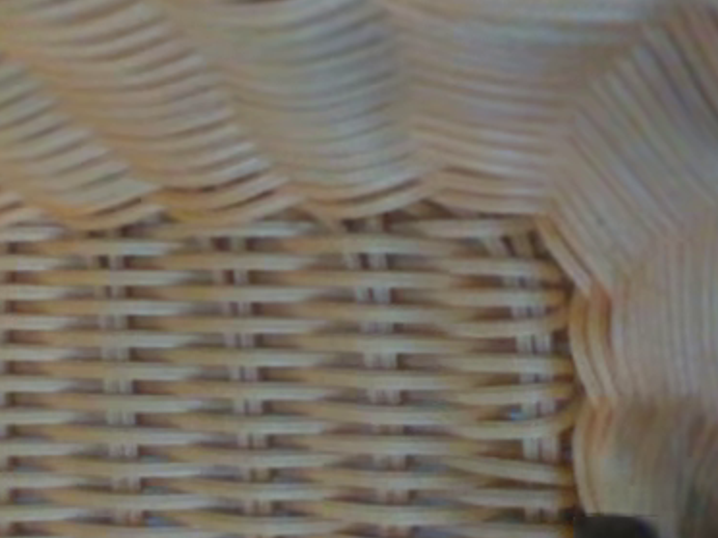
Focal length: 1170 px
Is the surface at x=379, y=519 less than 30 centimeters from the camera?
Yes
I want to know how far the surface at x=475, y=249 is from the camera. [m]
0.181
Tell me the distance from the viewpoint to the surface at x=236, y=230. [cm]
19.0
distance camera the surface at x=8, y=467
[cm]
20.9
